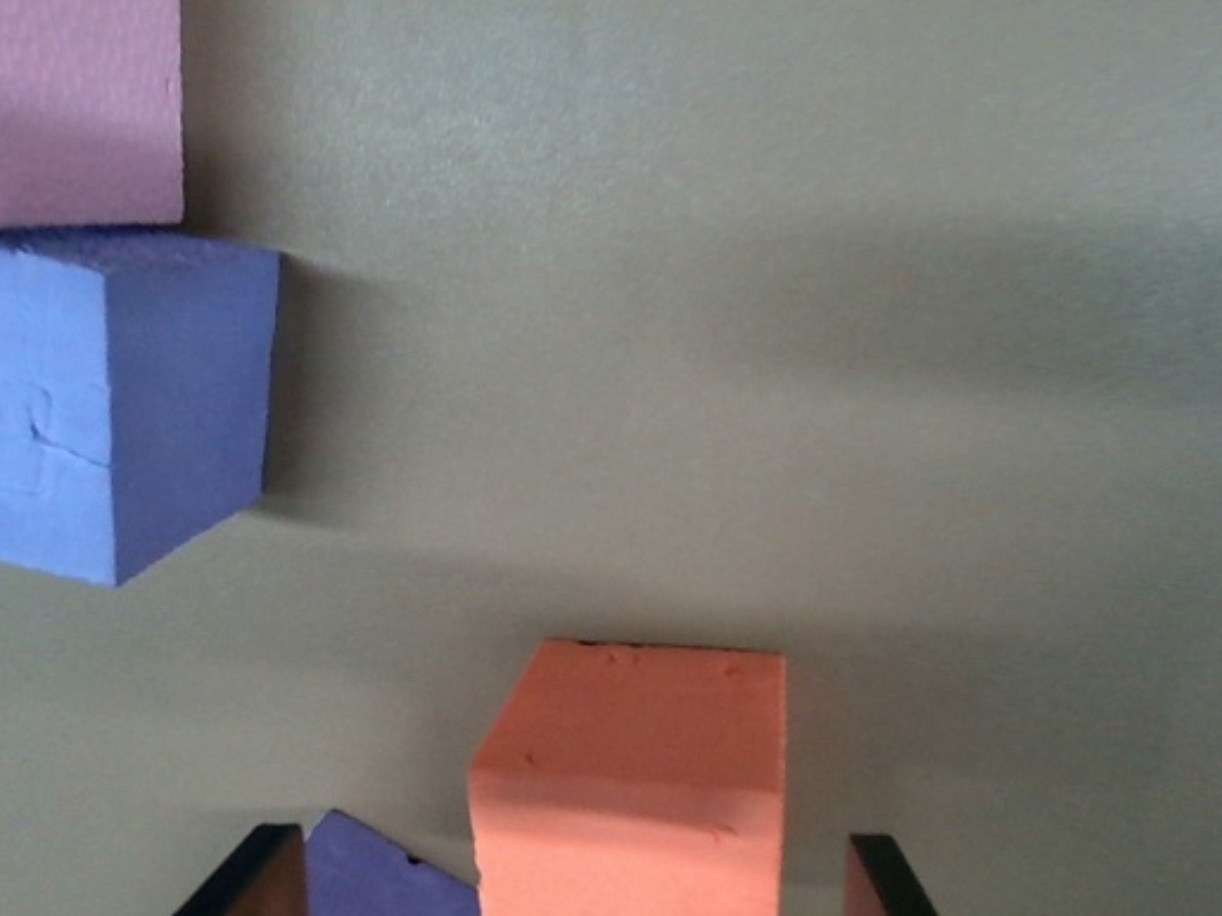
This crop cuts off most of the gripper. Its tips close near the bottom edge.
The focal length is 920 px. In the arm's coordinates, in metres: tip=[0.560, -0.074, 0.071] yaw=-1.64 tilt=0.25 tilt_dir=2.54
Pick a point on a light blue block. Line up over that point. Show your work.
Light blue block: pixel (69, 378)
Going straight down, the gripper lands at: (593, 820)
Error right in the image ~ -0.092 m
Error up in the image ~ 0.087 m
Image right, in the arm's axes = (cos(yaw), sin(yaw)) = (cos(-1.64), sin(-1.64)) = (-0.069, -0.998)
Image up, in the arm's axes = (-sin(yaw), cos(yaw)) = (0.998, -0.069)
Move = error right * image right + error up * image up = -0.092 * (-0.069, -0.998) + 0.087 * (0.998, -0.069) = (0.093, 0.086) m
New position = tip + move = (0.560, -0.074) + (0.093, 0.086) = (0.653, 0.012) m
Length of the move = sqrt(0.093**2 + 0.086**2) = 0.127 m
Lined up before the move (within 0.02 m)? 0.127 >= 0.02, so no
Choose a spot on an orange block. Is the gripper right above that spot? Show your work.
Orange block: pixel (629, 770)
Going straight down, the gripper lands at: (593, 820)
Error right in the image ~ 0.007 m
Error up in the image ~ 0.010 m
Image right, in the arm's axes = (cos(yaw), sin(yaw)) = (cos(-1.64), sin(-1.64)) = (-0.069, -0.998)
Image up, in the arm's axes = (-sin(yaw), cos(yaw)) = (0.998, -0.069)
Move = error right * image right + error up * image up = 0.007 * (-0.069, -0.998) + 0.010 * (0.998, -0.069) = (0.009, -0.008) m
New position = tip + move = (0.560, -0.074) + (0.009, -0.008) = (0.569, -0.082) m
Length of the move = sqrt(0.009**2 + (-0.008)**2) = 0.012 m
Lined up (within 0.02 m)? 0.012 < 0.02, so yes
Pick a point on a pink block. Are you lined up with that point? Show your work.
Pink block: pixel (22, 70)
Going straight down, the gripper lands at: (593, 820)
Error right in the image ~ -0.098 m
Error up in the image ~ 0.140 m
Image right, in the arm's axes = (cos(yaw), sin(yaw)) = (cos(-1.64), sin(-1.64)) = (-0.069, -0.998)
Image up, in the arm's axes = (-sin(yaw), cos(yaw)) = (0.998, -0.069)
Move = error right * image right + error up * image up = -0.098 * (-0.069, -0.998) + 0.140 * (0.998, -0.069) = (0.146, 0.088) m
New position = tip + move = (0.560, -0.074) + (0.146, 0.088) = (0.706, 0.014) m
Length of the move = sqrt(0.146**2 + 0.088**2) = 0.170 m
Lined up (within 0.02 m)? 0.170 >= 0.02, so no
